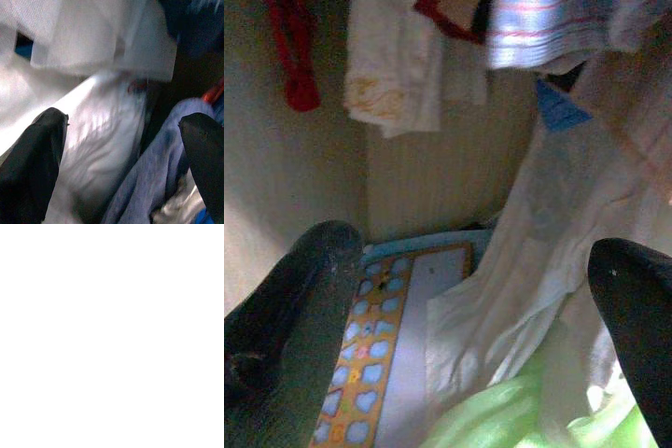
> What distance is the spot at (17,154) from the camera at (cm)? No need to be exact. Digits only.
6
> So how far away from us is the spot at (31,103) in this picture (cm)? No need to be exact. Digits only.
19
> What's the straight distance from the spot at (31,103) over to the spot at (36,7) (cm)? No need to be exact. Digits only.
12
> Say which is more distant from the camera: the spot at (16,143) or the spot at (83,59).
spot at (83,59)
